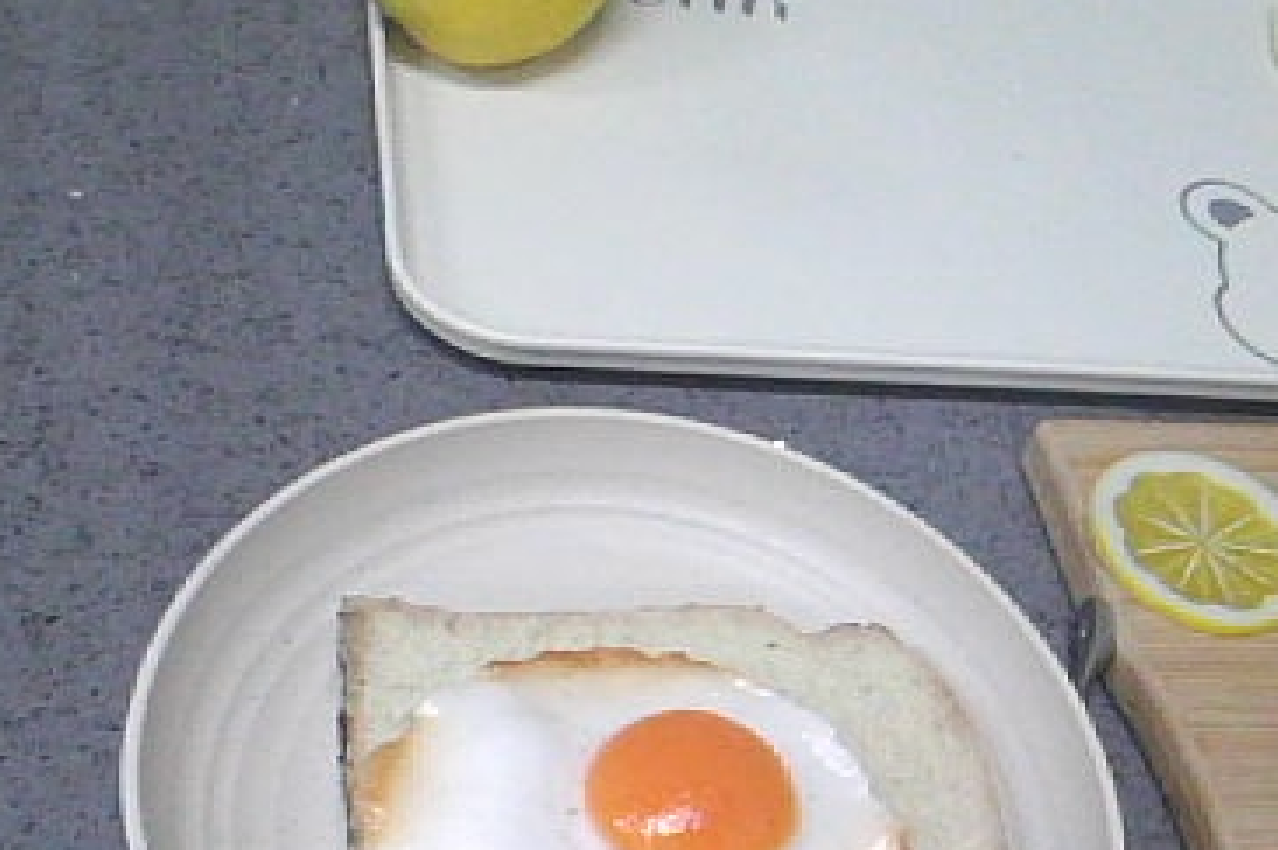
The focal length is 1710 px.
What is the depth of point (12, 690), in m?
0.350
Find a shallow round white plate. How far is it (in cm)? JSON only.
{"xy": [533, 508], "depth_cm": 39.9}
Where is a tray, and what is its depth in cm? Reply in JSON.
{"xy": [933, 148], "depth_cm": 54.5}
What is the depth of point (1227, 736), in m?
0.394
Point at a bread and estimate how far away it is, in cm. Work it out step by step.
Location: (404, 648)
Endpoints: (346, 849), (1000, 817)
Apparent span = sqrt((1000 - 346)^2 + (849 - 817)^2) = 655 px
Physical span ≈ 13.5 cm
Depth = focal length * physical span / apparent span = 1710 * 13.5 / 655 = 35.2 cm
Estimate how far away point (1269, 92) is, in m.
0.610
